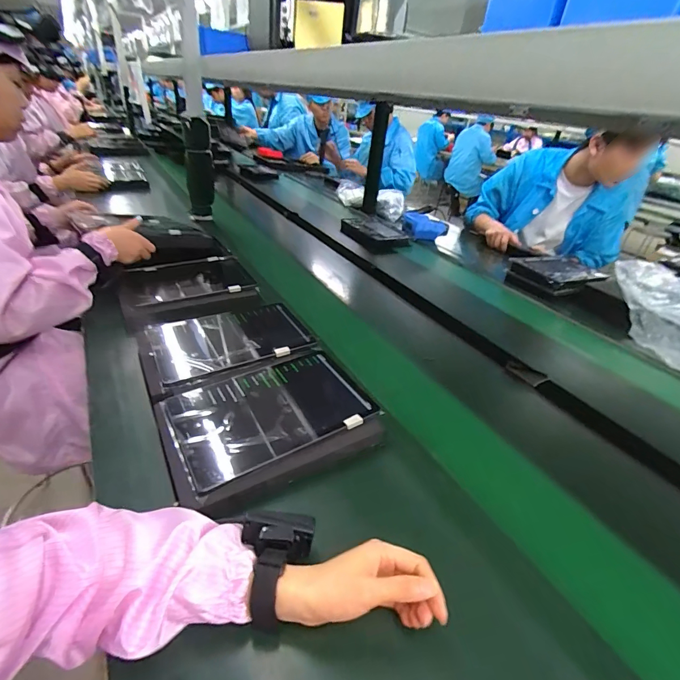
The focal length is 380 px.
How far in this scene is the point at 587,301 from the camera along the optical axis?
4.893ft

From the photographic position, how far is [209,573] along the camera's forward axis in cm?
31.8

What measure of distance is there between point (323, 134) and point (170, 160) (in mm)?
980

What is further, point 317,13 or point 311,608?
point 317,13

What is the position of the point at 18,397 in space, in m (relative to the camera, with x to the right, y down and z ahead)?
(-0.635, 0.114, 0.747)

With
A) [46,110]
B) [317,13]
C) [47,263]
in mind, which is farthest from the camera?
[46,110]

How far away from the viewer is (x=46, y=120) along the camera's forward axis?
208.1 centimetres

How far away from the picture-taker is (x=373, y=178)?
157.0 centimetres

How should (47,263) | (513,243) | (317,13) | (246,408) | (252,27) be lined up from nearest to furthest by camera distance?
(246,408), (47,263), (317,13), (513,243), (252,27)

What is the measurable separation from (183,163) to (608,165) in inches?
85.44

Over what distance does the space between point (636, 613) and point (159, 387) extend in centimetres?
61.3

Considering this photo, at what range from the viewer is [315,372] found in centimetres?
58.7

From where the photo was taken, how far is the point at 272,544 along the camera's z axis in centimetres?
34.7

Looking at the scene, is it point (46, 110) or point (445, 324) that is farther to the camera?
point (46, 110)

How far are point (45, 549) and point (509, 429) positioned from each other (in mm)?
640

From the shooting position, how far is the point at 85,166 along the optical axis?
158.5cm

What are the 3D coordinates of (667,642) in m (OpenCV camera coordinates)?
(0.305, 0.281, 0.351)

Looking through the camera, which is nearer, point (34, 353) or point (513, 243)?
point (34, 353)

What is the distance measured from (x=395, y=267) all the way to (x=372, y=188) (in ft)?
1.705

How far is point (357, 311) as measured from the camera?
105.6 cm

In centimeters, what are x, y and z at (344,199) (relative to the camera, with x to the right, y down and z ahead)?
(2.0, -66.1, 177.8)

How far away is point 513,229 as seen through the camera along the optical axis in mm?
1606

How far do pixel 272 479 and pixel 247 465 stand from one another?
3.4cm
